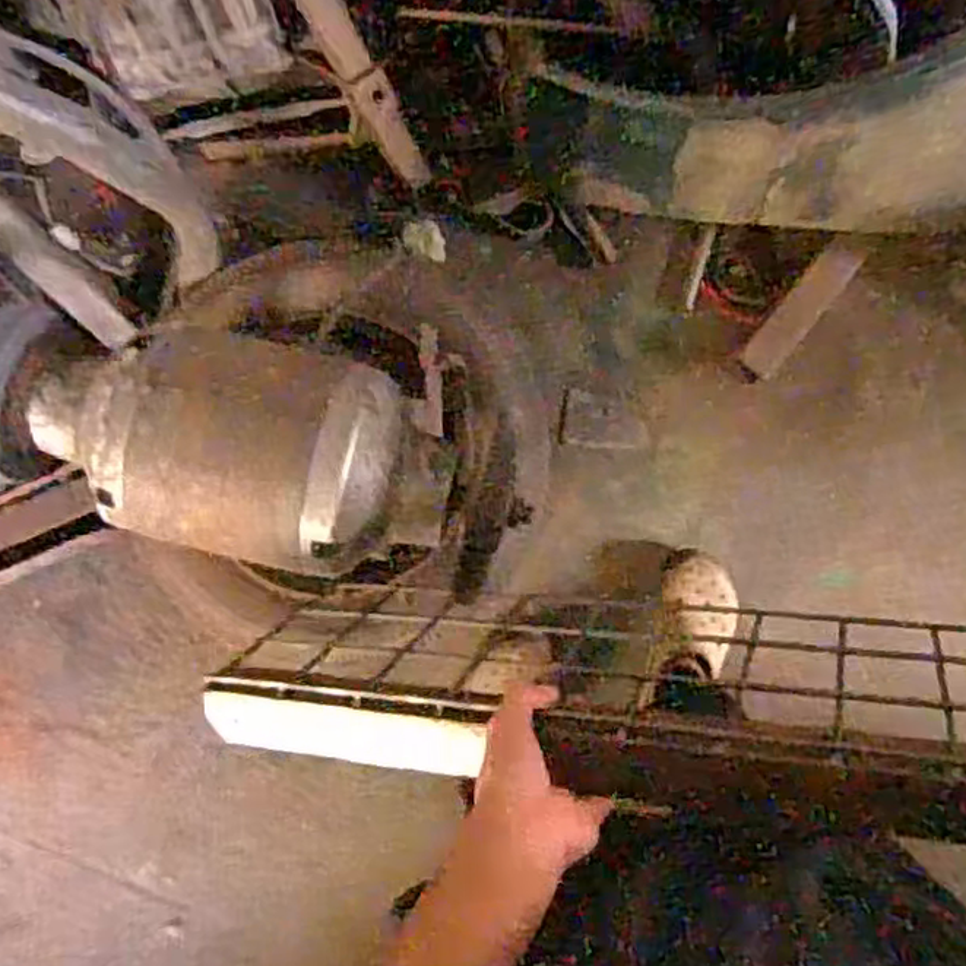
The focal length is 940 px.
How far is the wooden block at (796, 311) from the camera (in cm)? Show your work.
Opposite edges: (858, 241), (747, 376)
Actual span ≈ 21.6 cm
Apparent span = √((858 − 747)² + (376 − 241)²) = 175 px
Distance = focal length × actual span ÷ apparent span = 940 × 21.6 ÷ 175 = 116.0 cm
